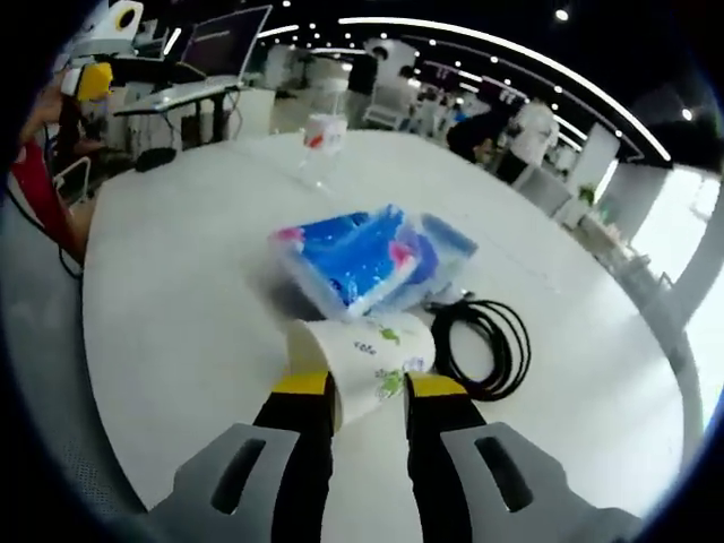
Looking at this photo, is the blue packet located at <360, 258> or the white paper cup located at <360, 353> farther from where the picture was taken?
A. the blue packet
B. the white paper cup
A
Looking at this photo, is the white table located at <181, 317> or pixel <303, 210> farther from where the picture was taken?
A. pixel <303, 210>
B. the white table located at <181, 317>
A
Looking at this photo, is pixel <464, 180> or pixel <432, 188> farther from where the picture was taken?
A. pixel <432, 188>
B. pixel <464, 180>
B
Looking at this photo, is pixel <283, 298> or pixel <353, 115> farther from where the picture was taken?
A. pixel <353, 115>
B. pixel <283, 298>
A
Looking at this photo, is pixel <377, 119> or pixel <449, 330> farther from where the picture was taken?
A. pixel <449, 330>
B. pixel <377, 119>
B
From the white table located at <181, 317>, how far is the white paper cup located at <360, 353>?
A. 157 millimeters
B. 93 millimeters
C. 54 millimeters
A
